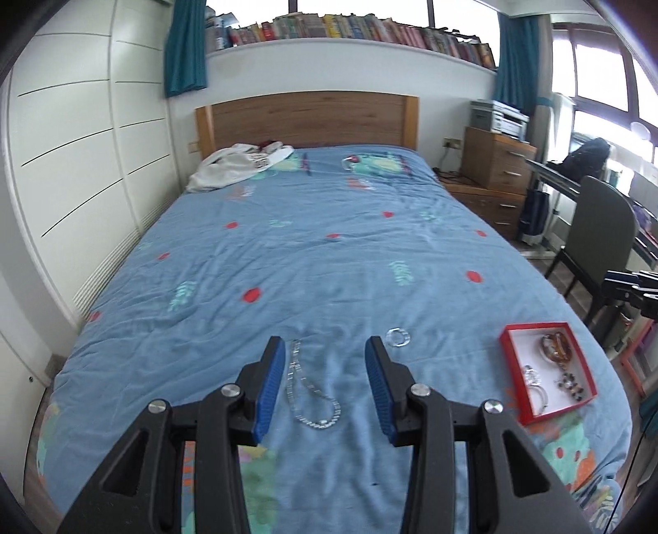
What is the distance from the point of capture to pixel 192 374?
372mm

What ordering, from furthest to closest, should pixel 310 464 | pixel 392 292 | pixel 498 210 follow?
pixel 498 210 → pixel 392 292 → pixel 310 464

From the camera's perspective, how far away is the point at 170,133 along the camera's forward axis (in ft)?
4.628

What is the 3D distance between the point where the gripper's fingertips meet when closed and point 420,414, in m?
0.070

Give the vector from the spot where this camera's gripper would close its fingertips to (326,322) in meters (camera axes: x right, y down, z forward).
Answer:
(0.001, 0.051, 0.339)

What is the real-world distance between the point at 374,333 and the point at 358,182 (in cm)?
88.3

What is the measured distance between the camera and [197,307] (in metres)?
0.501

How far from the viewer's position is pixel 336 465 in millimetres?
273

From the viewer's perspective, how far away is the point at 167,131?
137.7 cm

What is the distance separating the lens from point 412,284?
0.559m

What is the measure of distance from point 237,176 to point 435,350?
1228mm

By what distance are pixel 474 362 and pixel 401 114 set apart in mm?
1700

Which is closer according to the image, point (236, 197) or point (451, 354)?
point (451, 354)

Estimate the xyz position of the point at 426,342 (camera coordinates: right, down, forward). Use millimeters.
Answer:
(184, 121, 427)

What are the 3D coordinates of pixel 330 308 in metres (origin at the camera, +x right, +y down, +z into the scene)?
(0.008, 0.063, 0.497)

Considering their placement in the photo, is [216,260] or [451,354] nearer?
[451,354]

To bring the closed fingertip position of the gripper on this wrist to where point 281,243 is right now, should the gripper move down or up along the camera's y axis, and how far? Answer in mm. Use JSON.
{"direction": "up", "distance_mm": 128}

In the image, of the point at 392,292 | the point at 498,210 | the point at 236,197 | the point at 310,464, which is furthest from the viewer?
the point at 498,210

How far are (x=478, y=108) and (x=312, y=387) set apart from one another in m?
2.102

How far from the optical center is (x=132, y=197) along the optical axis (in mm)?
1075

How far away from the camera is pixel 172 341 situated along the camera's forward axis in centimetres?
42.7

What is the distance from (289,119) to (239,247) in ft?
4.035

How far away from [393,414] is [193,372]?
16.30 inches

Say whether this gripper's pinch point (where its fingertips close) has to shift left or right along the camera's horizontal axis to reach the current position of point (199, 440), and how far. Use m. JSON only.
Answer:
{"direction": "left", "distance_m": 0.035}

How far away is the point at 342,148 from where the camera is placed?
138.2 cm

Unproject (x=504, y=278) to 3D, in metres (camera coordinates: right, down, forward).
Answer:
(0.487, 0.006, 0.565)

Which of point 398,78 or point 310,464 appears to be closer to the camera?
point 310,464
